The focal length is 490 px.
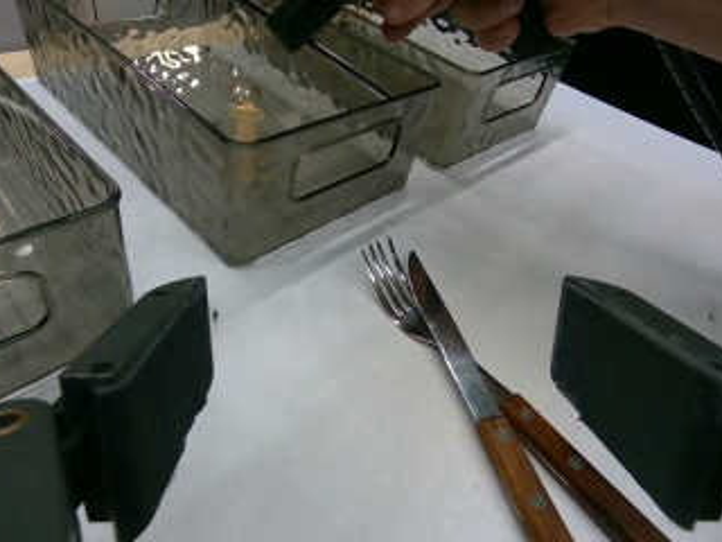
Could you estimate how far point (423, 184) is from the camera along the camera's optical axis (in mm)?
356

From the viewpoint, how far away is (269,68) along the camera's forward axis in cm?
40.1

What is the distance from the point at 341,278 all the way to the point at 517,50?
0.514ft

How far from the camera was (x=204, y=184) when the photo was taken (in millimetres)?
240

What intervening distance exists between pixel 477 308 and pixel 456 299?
1.2 cm

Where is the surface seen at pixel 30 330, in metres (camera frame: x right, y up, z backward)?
(-0.123, -0.022, -0.177)

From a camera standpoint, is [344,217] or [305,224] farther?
[344,217]

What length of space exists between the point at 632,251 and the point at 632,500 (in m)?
0.188

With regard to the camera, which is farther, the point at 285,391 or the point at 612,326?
the point at 285,391

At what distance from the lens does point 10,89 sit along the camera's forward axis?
21.3 cm

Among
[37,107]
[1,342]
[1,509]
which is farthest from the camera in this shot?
[37,107]

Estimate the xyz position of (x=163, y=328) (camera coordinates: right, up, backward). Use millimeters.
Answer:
(-31, -9, -76)

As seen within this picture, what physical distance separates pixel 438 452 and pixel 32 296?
0.642 feet

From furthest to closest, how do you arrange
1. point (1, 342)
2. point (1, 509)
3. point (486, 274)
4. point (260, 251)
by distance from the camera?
1. point (486, 274)
2. point (260, 251)
3. point (1, 342)
4. point (1, 509)

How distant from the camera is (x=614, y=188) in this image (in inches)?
15.83

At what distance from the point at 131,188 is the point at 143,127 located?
4.5 cm

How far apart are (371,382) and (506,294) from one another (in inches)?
4.21

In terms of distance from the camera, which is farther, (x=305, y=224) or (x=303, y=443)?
(x=305, y=224)

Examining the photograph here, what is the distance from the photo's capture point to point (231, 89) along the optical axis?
1.307 ft

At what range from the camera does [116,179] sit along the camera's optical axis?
0.296 m

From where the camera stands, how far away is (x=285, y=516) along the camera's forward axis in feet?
0.585

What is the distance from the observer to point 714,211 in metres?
0.405

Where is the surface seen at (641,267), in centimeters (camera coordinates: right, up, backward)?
(18.7, 0.2, -33.2)
